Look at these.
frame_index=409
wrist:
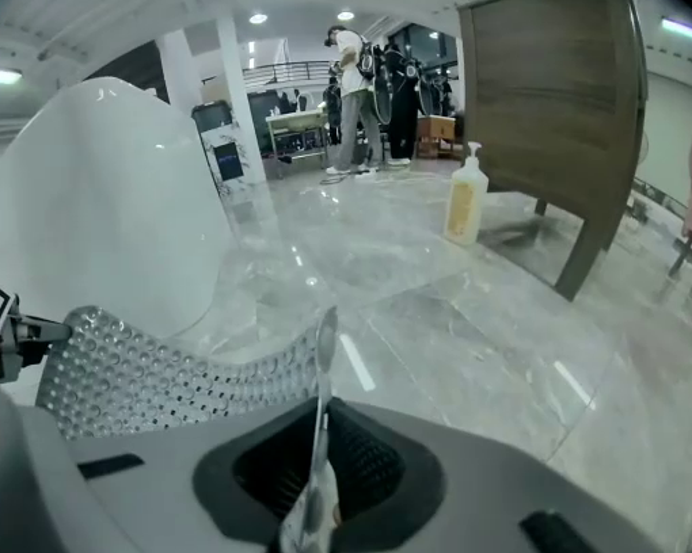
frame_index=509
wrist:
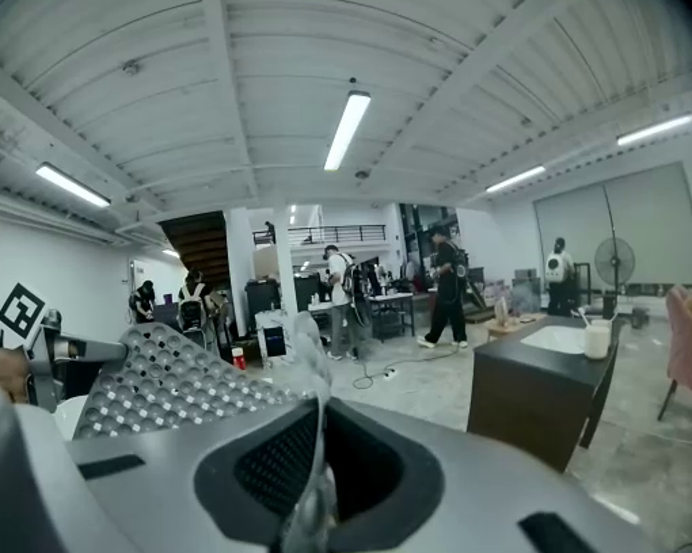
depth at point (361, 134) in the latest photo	236.6cm.
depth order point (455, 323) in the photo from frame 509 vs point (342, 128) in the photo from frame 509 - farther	Point (455, 323) in the photo from frame 509.
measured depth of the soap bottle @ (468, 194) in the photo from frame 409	53.9cm.
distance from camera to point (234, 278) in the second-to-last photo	57.8cm.
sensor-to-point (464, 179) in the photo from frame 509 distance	360.3cm.
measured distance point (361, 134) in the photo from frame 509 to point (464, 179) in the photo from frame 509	244.2cm.
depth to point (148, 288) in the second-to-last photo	32.9cm.
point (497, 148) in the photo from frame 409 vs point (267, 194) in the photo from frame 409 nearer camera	Point (497, 148) in the photo from frame 409.
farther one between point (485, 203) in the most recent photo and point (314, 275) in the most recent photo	Point (485, 203) in the most recent photo.
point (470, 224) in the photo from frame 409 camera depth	58.3cm.
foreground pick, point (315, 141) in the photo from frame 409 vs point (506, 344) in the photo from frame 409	Point (506, 344) in the photo from frame 409.
